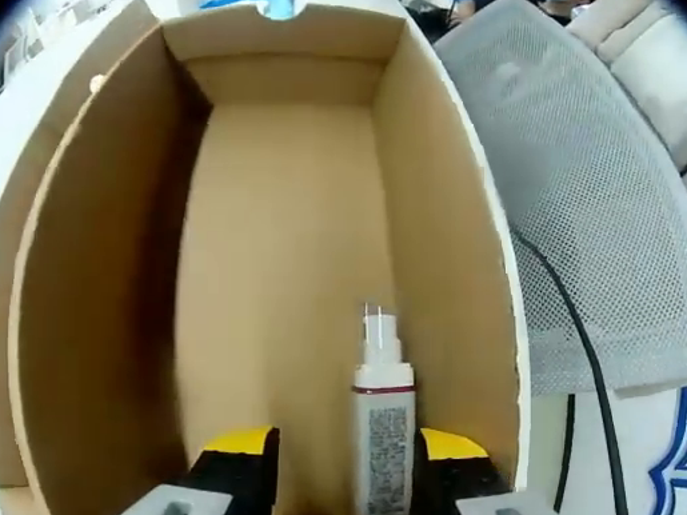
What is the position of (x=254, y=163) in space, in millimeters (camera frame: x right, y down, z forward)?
(-57, -63, 170)

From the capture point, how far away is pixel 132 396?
3.72 inches

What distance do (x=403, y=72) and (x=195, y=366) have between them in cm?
20.1

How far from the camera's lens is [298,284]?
149 millimetres

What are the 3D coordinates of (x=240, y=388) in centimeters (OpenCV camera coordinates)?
(-5.3, 6.5, 12.5)

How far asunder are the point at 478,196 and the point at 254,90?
0.176m

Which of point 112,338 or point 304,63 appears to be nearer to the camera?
point 112,338

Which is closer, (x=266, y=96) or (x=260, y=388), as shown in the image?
(x=260, y=388)

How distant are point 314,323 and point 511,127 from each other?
0.902ft

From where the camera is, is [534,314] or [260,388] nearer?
[260,388]

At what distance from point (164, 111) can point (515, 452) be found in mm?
237

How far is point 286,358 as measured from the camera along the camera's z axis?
13.5 cm

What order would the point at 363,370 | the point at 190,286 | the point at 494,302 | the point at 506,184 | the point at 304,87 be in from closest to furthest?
the point at 494,302
the point at 363,370
the point at 190,286
the point at 304,87
the point at 506,184

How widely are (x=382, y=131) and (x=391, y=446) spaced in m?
0.187

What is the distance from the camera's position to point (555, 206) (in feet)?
0.625

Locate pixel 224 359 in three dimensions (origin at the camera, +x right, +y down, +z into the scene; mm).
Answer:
(-62, 51, 128)

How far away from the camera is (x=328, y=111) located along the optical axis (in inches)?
7.77

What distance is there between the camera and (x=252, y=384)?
4.99 inches

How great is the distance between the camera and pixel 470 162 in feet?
0.294

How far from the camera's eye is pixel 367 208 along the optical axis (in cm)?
17.4

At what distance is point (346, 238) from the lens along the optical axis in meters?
0.165

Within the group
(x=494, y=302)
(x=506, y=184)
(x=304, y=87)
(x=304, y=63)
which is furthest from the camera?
(x=506, y=184)

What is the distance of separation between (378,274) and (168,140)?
15.9cm
